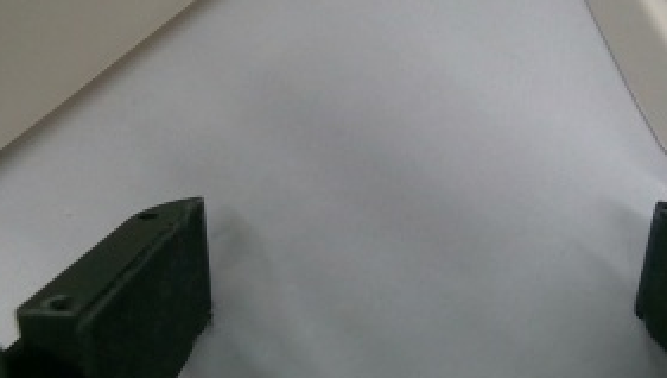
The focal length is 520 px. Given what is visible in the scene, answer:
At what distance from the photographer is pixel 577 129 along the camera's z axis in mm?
120

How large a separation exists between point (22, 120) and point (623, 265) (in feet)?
0.40

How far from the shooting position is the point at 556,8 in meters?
0.14

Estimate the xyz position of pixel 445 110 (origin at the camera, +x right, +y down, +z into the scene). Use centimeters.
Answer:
(2.7, -1.9, 12.4)

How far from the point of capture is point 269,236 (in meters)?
0.10

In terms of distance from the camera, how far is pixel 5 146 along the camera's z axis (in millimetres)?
112

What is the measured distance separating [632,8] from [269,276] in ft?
0.34

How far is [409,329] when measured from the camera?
0.10 meters

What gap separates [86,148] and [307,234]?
49mm

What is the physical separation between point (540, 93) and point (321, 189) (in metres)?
0.06

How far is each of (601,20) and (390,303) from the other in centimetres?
9.3

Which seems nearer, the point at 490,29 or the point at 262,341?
the point at 262,341

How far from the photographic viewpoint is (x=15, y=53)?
11.2 centimetres

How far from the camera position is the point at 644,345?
0.276 feet

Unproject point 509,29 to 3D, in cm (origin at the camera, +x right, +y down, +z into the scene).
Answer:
(4.7, -4.2, 13.3)

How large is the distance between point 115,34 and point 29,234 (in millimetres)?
52

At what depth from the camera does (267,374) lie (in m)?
0.09

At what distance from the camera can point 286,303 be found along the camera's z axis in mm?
91

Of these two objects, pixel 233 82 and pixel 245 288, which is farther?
pixel 233 82

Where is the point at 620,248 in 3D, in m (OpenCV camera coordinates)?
(0.058, 0.012, 0.100)
